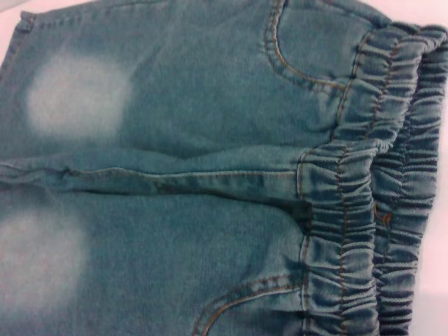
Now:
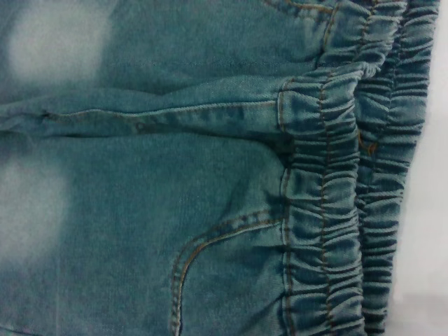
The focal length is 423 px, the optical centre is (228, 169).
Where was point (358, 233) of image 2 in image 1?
[375, 303]
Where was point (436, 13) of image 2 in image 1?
[443, 94]
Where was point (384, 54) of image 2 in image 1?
[396, 132]
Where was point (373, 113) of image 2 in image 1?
[387, 186]
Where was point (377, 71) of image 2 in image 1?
[390, 147]
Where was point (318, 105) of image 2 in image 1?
[336, 178]
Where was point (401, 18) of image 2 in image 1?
[411, 99]
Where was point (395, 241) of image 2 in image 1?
[410, 311]
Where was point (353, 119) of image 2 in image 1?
[370, 192]
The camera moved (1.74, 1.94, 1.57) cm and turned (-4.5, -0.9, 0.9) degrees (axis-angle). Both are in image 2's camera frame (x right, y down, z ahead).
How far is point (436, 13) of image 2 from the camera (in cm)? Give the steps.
In image 1: (443, 94)
Lens distortion: small
With the camera's turn undone = (443, 94) rotated by (4.5, 0.9, -0.9) degrees = (454, 55)
Parallax in y = 55 - 13 = 42 px
Pixels from centre = 55 - 169 = -114 px
Depth = (focal length · move down - pixels from centre · move ahead) / parallax = (423 · 1.94 - (-114) · 1.57) / 42 = (820.62 - (-178.98)) / 42 = 999.6 / 42 = 23.8 cm
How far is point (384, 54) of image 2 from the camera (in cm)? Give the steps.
In image 1: (396, 132)
Lens distortion: small
With the camera's turn undone = (396, 132) rotated by (4.5, 0.9, -0.9) degrees = (405, 95)
Parallax in y = 95 - 54 = 41 px
Pixels from centre = 95 - 169 = -74 px
Depth = (focal length · move down - pixels from centre · move ahead) / parallax = (423 · 1.94 - (-74) · 1.57) / 41 = (820.62 - (-116.18)) / 41 = 936.8 / 41 = 22.8 cm
